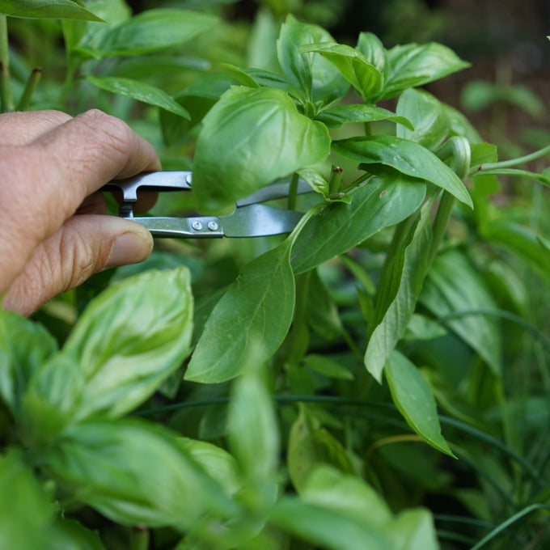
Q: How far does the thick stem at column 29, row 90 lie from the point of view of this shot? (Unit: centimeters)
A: 43.3
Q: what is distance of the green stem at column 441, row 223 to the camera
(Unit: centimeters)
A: 40.4
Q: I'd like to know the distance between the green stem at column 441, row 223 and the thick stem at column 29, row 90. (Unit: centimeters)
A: 20.8
